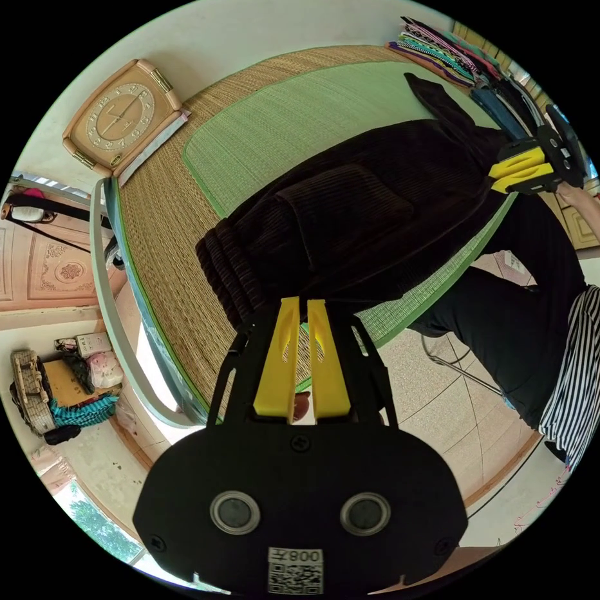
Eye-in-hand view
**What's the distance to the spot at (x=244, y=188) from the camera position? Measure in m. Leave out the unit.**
0.362

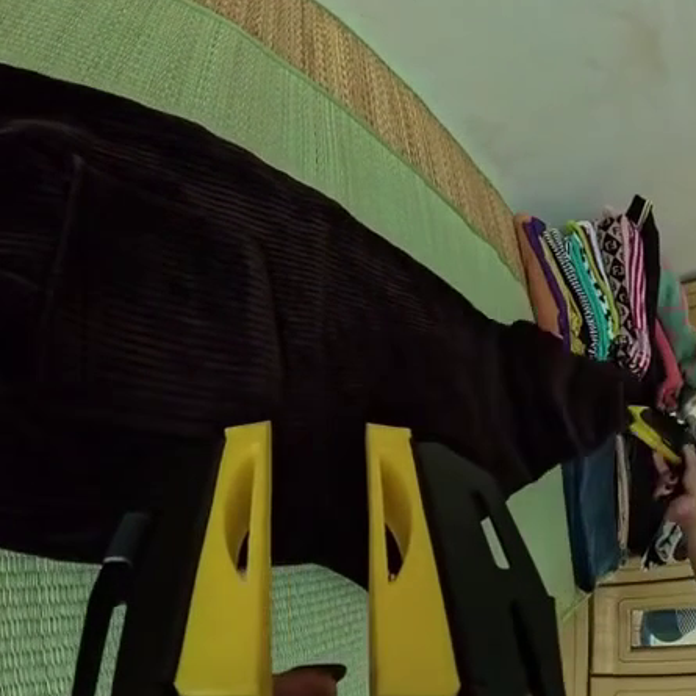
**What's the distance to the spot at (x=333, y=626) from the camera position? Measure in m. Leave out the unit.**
0.271

